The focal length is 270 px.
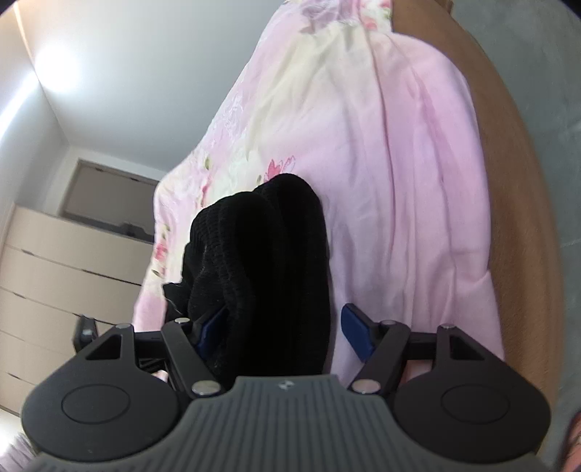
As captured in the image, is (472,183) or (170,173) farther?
(170,173)

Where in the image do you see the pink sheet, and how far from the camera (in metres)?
(399, 181), 0.154 metres

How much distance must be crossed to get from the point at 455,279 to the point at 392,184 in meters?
0.07

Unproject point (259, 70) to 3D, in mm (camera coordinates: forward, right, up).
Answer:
(333, -48, 254)

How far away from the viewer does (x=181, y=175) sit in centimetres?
95.5

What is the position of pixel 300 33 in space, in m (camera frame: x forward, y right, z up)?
(0.239, 0.009, 0.239)

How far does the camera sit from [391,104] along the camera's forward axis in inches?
6.62

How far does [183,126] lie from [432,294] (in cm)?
276.4

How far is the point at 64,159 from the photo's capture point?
8.892ft

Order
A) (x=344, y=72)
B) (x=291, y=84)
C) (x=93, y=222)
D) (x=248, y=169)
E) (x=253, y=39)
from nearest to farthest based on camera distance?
1. (x=344, y=72)
2. (x=291, y=84)
3. (x=248, y=169)
4. (x=253, y=39)
5. (x=93, y=222)

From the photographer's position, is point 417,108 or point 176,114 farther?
point 176,114

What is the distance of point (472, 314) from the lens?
0.11m

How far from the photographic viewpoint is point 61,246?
6.867 feet

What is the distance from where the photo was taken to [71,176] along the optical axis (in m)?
2.76

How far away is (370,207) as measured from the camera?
160 mm

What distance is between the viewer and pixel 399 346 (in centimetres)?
7.8

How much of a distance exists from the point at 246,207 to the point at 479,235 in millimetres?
127

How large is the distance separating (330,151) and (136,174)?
3.89 m
